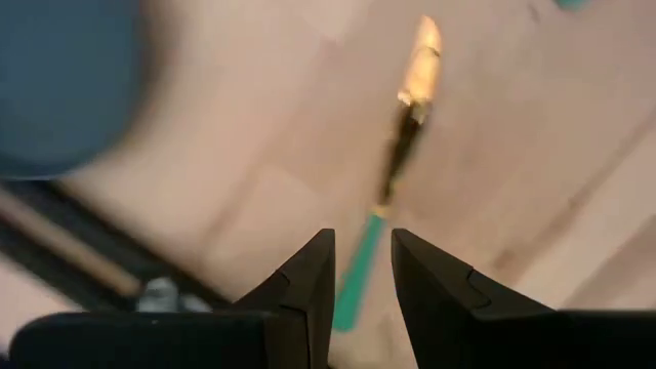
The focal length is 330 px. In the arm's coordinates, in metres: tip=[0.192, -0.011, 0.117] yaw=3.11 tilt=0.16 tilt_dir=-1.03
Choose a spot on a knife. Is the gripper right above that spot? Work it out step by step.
Knife: at (395, 175)
Spot straight below the gripper: (361, 175)
Offset right in the image ≈ 0.023 m
Offset up in the image ≈ 0.000 m
Image right, in the arm's axes = (cos(yaw), sin(yaw)) = (cos(3.11), sin(3.11)) = (-1.000, 0.032)
Image up, in the arm's axes = (-sin(yaw), cos(yaw)) = (-0.032, -1.000)
Move = offset right × image right + offset up × image up = 0.023 × (-1.000, 0.032) + 0.000 × (-0.032, -1.000) = (-0.023, 0.001) m
Goal = tip + move = (0.192, -0.011) + (-0.023, 0.001) = (0.169, -0.010) m
Length of the move = √((-0.023)² + 0.001²) = 0.023 m
Lined up (within 0.02 m)? 0.023 ≥ 0.02, so no
